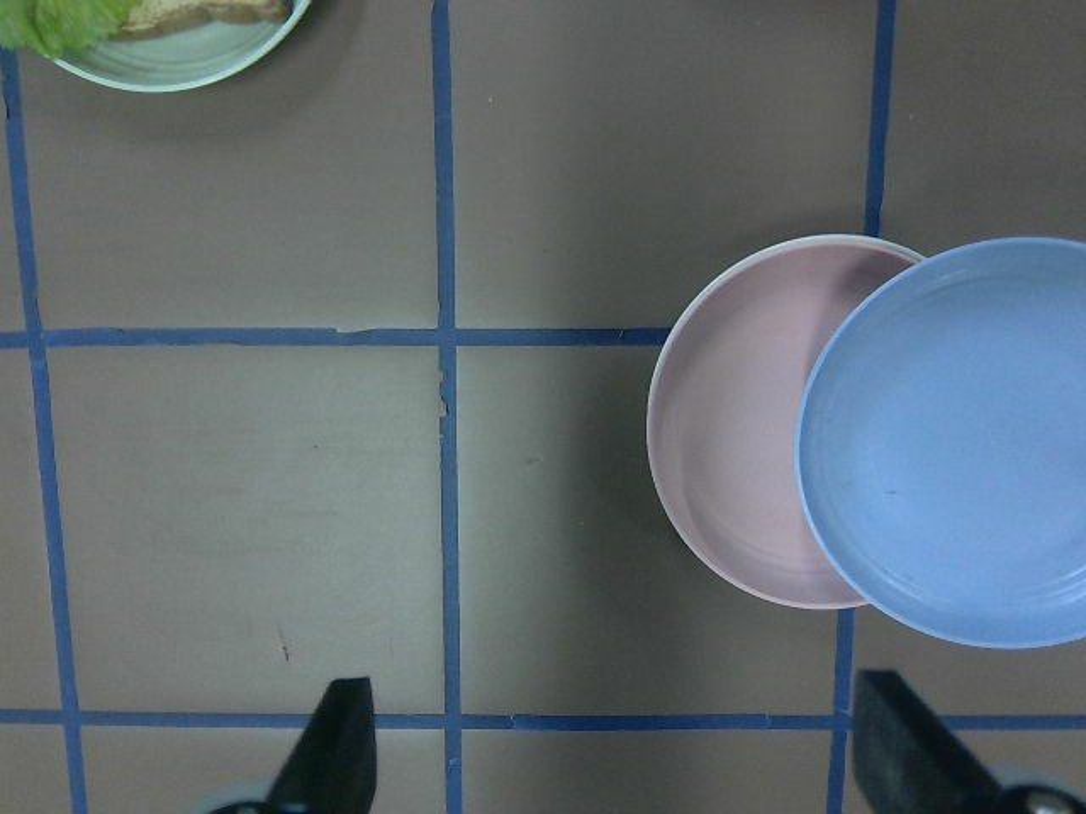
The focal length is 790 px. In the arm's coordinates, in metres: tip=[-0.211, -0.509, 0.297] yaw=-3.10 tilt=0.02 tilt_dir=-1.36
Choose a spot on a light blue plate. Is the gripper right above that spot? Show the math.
Light blue plate: pixel (940, 440)
Spot straight below the gripper: (574, 458)
Offset right in the image ≈ 0.202 m
Offset up in the image ≈ 0.011 m
Image right, in the arm's axes = (cos(yaw), sin(yaw)) = (cos(-3.10), sin(-3.10)) = (-0.999, -0.042)
Image up, in the arm's axes = (-sin(yaw), cos(yaw)) = (0.042, -0.999)
Move = offset right × image right + offset up × image up = 0.202 × (-0.999, -0.042) + 0.011 × (0.042, -0.999) = (-0.201, -0.019) m
Target = tip + move = (-0.211, -0.509) + (-0.201, -0.019) = (-0.412, -0.528) m
Distance to move = √((-0.201)² + (-0.019)²) = 0.202 m
Lined up (within 0.02 m)? 0.202 ≥ 0.02, so no
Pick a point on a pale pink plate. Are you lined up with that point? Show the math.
Pale pink plate: pixel (740, 351)
Spot straight below the gripper: (574, 458)
Offset right in the image ≈ 0.097 m
Offset up in the image ≈ 0.062 m
Image right, in the arm's axes = (cos(yaw), sin(yaw)) = (cos(-3.10), sin(-3.10)) = (-0.999, -0.042)
Image up, in the arm's axes = (-sin(yaw), cos(yaw)) = (0.042, -0.999)
Move = offset right × image right + offset up × image up = 0.097 × (-0.999, -0.042) + 0.062 × (0.042, -0.999) = (-0.094, -0.066) m
Target = tip + move = (-0.211, -0.509) + (-0.094, -0.066) = (-0.305, -0.575) m
Distance to move = √((-0.094)² + (-0.066)²) = 0.115 m
Lined up (within 0.02 m)? 0.115 ≥ 0.02, so no
